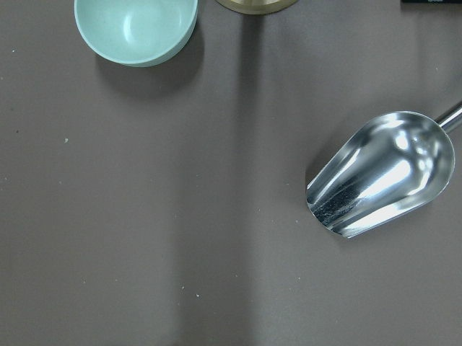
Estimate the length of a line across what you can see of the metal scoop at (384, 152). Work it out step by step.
Actual size ≈ 9.7 cm
Opposite edges: (369, 121), (411, 210)
Size in pixels = √((411 - 369)² + (210 - 121)²) = 98 px
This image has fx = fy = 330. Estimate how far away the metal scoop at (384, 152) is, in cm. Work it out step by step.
Distance = focal length × actual size / size in pixels = 330 × 9.7 / 98 = 32.7 cm
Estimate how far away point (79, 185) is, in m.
0.407
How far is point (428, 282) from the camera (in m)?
0.354
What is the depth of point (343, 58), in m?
0.372
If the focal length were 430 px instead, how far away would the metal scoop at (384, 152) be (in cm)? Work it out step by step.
Distance = focal length × actual size / size in pixels = 430 × 9.7 / 98 = 42.6 cm
